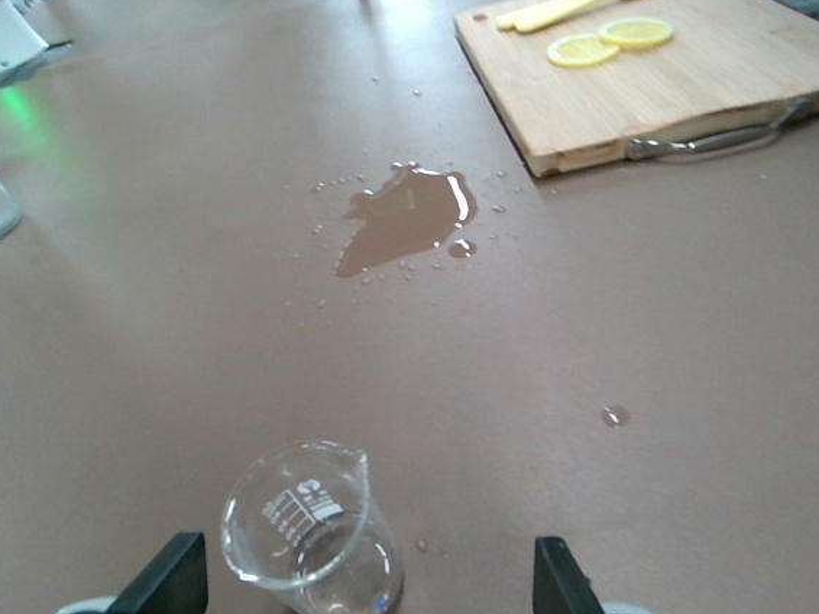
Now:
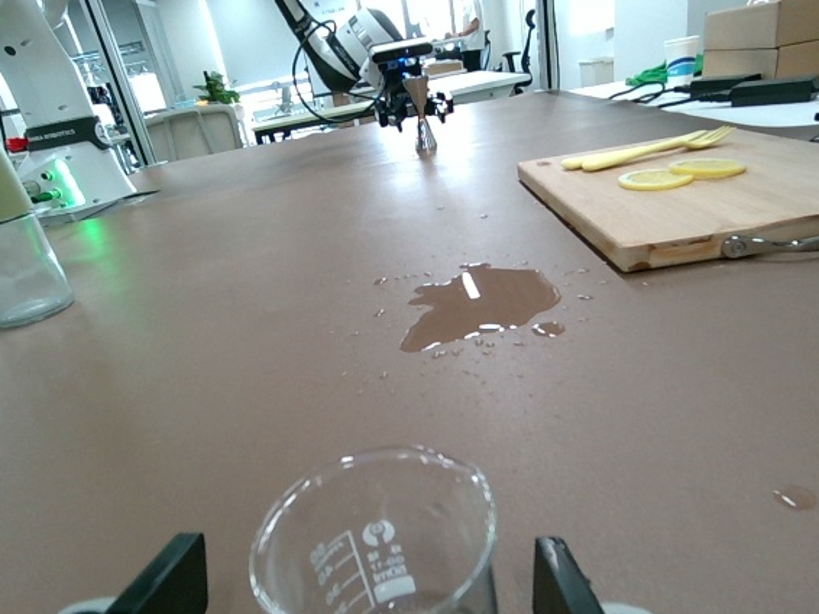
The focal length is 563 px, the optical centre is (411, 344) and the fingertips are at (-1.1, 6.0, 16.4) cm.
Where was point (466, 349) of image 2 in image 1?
[391, 274]
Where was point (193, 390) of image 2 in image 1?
[158, 325]
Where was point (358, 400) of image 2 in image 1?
[300, 334]
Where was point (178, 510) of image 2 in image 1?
[156, 470]
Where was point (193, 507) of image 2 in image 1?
[168, 466]
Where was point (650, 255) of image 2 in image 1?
[559, 162]
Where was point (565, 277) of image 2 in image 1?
[484, 183]
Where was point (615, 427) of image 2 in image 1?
[502, 356]
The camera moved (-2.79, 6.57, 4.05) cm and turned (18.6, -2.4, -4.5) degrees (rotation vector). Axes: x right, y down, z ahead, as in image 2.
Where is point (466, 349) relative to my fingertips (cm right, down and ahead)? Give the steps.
In image 1: (391, 274)
Lens distortion: small
Without the rotation = (391, 274) rotated by (-18.6, 2.4, 4.5) degrees = (413, 458)
Shift in y = 458 - 349 = 109 px
Pixels from centre = 458 - 344 = 114 px
Depth = (focal length · move down - pixels from centre · move ahead) / shift = (563 · 6.57 - 114 · 4.05) / 109 = (3698.91 - 461.7) / 109 = 3237.21 / 109 = 29.7 cm
Right of the camera = (x - centre x) · depth / focal length = (466 - 411) · 29.7 / 563 = 2.9 cm
Down from the camera = (y - centre y) · depth / focal length = (349 - 344) · 29.7 / 563 = 0.3 cm
Offset = (right, down, depth) - fingertips = (2.9, 0.3, 29.7) - (-1.1, 6.0, 16.4) = (4.0, -5.7, 13.3) cm
Between the fingers? no
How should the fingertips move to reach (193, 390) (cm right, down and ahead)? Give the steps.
In image 1: (158, 325)
Lens distortion: small
Without the rotation = (158, 325) rotated by (-18.6, 2.4, 4.5) degrees = (172, 491)
Shift in y = 491 - 390 = 101 px
Pixels from centre = 491 - 344 = 147 px
Depth = (focal length · move down - pixels from centre · move ahead) / shift = (563 · 6.57 - 147 · 4.05) / 101 = (3698.91 - 595.35) / 101 = 3103.56 / 101 = 30.7 cm
Right of the camera = (x - centre x) · depth / focal length = (193 - 411) · 30.7 / 563 = -11.9 cm
Down from the camera = (y - centre y) · depth / focal length = (390 - 344) · 30.7 / 563 = 2.5 cm
Offset = (right, down, depth) - fingertips = (-11.9, 2.5, 30.7) - (-1.1, 6.0, 16.4) = (-10.8, -3.5, 14.3) cm
Between the fingers? no
